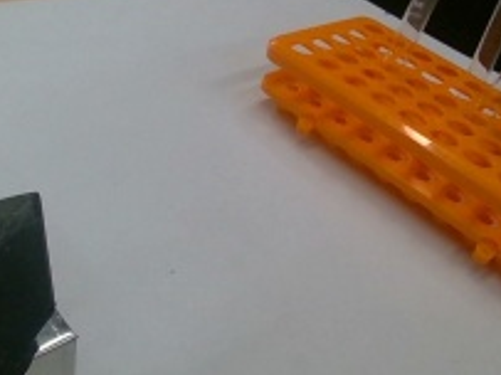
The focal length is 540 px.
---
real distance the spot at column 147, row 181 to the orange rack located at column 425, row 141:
16.0 cm
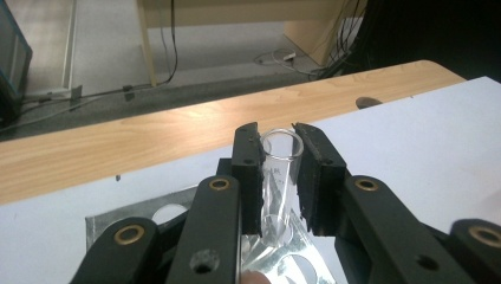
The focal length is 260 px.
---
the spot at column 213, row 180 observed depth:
7.7 cm
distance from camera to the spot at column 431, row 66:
50.4 cm
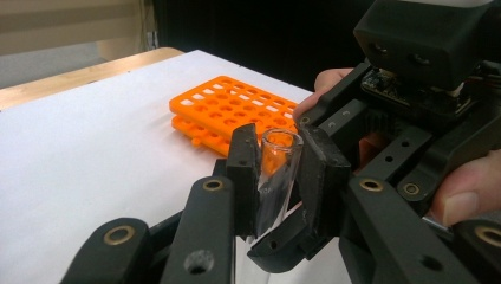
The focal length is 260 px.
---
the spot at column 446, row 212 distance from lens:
10.0 cm
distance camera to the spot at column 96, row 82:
43.0 cm
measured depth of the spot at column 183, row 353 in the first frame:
22.3 cm
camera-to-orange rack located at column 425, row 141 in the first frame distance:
30.6 cm
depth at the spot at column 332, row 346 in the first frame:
24.3 cm
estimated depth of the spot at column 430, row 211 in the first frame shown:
31.6 cm
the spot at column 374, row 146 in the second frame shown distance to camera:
29.4 cm
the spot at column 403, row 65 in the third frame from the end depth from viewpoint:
38.4 cm
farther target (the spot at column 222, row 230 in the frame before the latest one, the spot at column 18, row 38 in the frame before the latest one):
the spot at column 18, row 38 in the frame before the latest one
